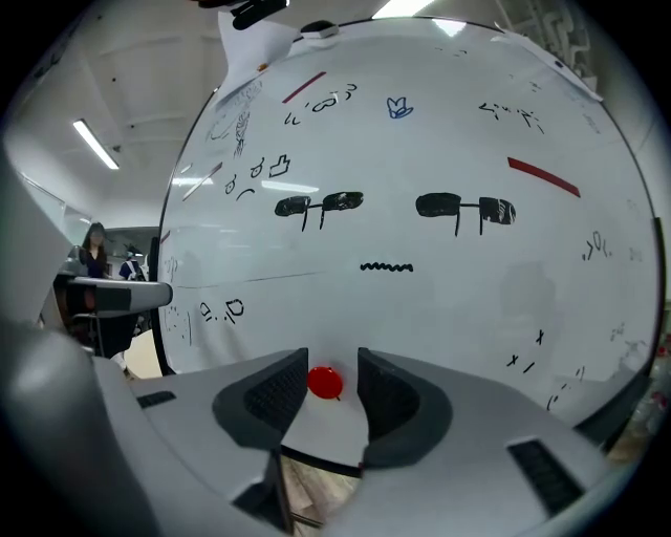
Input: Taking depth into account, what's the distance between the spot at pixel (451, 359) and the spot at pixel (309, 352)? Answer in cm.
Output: approximately 10.7cm
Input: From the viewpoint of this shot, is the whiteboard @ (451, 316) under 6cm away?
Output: no
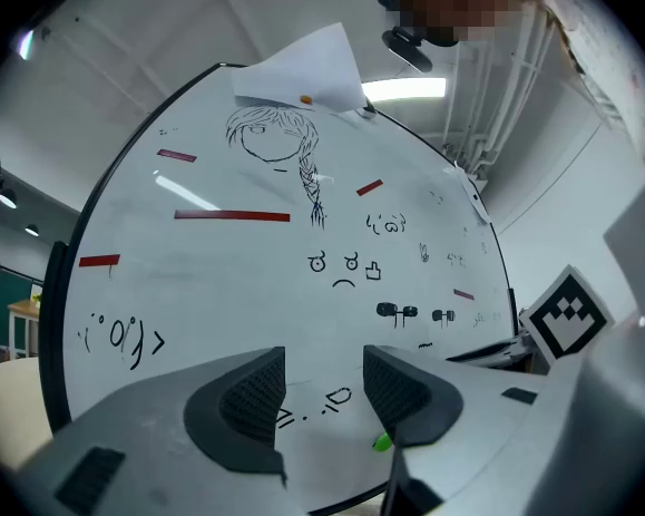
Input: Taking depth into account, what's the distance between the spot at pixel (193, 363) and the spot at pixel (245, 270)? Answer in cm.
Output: approximately 10.0cm
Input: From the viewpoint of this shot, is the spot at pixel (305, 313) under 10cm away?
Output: no
